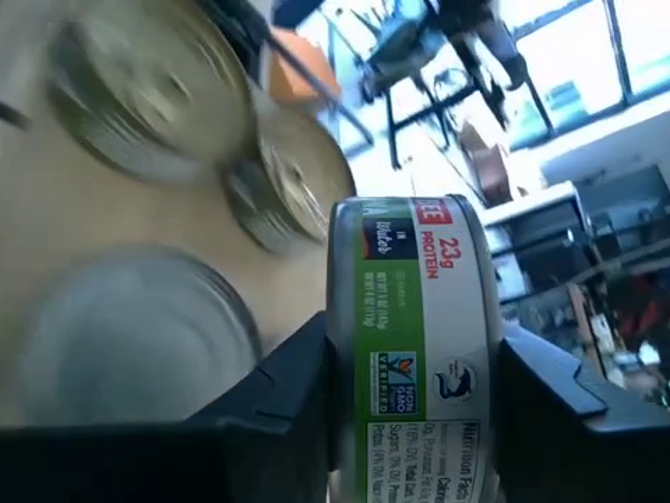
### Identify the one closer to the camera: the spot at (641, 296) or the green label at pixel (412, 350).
green label at pixel (412, 350)

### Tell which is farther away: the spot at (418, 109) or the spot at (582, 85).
spot at (582, 85)

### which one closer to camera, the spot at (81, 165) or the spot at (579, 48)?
spot at (81, 165)

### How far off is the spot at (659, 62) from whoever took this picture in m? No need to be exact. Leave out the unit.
3.7

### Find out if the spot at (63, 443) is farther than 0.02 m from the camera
Yes

